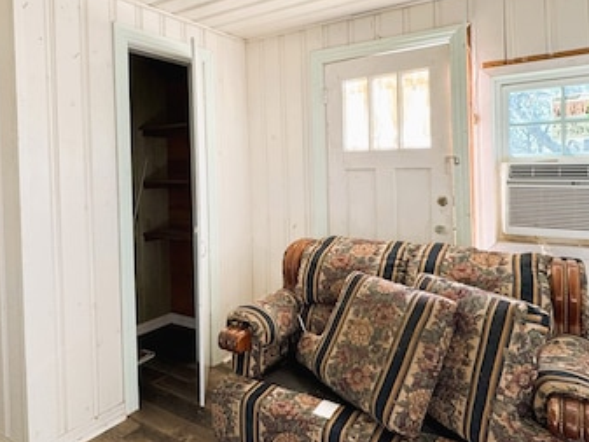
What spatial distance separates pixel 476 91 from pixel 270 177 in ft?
4.90

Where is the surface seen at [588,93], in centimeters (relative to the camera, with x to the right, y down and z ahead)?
(153, -69, 248)

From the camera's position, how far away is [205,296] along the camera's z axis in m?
2.79

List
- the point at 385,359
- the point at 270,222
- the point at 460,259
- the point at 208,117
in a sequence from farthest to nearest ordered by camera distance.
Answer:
the point at 270,222
the point at 208,117
the point at 460,259
the point at 385,359

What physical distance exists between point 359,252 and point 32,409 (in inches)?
69.7

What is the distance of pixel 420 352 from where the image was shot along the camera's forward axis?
1920mm

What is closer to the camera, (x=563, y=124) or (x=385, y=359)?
(x=385, y=359)

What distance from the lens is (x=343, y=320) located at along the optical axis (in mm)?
2175

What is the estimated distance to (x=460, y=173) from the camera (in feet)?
8.91

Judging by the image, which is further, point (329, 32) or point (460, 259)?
point (329, 32)

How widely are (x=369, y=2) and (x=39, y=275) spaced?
2.39m

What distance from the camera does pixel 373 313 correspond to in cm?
210

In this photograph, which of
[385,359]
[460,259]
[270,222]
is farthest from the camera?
[270,222]

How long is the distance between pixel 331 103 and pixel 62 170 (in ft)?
5.80

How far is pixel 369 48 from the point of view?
2.91m

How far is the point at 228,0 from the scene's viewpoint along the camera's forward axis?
8.41 feet

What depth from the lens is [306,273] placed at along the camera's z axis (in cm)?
259

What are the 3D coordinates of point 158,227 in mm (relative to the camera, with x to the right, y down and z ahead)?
(-1224, 47, 3982)

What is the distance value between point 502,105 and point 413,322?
57.5 inches

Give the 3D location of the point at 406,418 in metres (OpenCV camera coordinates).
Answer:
(0.41, 0.74, 1.87)

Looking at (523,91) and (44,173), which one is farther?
(523,91)

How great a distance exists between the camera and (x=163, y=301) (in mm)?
4079

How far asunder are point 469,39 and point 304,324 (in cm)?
188
